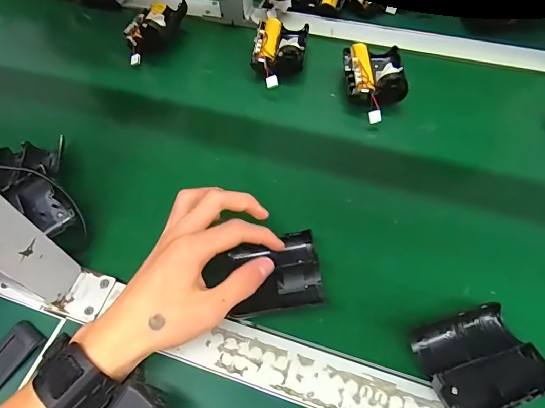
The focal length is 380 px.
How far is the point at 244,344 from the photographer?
12.01 inches

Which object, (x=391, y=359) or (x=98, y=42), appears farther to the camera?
(x=98, y=42)

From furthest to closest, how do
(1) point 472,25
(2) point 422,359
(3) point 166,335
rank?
(1) point 472,25 → (2) point 422,359 → (3) point 166,335

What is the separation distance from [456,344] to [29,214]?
1.268ft

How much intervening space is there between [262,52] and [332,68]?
96mm

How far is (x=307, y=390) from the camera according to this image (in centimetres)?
28.5

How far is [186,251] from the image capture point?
27.1cm

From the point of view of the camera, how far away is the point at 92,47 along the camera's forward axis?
67.3 cm

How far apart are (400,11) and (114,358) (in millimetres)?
541

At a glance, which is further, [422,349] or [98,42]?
[98,42]

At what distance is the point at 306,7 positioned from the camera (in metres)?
0.549

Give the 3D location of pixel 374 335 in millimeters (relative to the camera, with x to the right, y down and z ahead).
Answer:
(86, 111, 317)

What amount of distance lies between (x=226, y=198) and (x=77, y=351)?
15.3 centimetres

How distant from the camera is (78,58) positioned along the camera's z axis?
71.2 centimetres

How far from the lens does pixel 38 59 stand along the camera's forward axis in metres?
0.893

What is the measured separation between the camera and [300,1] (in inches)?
21.50

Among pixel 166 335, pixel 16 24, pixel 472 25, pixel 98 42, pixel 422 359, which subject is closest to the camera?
pixel 166 335

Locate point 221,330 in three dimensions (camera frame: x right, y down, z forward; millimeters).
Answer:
(-42, 104, 311)

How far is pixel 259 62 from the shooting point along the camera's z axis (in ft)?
1.531

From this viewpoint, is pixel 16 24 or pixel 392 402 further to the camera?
pixel 16 24

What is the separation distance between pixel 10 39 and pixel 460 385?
1.027 meters

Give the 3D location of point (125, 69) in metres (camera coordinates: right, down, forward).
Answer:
(-0.270, -0.247, 0.694)

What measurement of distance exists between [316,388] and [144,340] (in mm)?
132
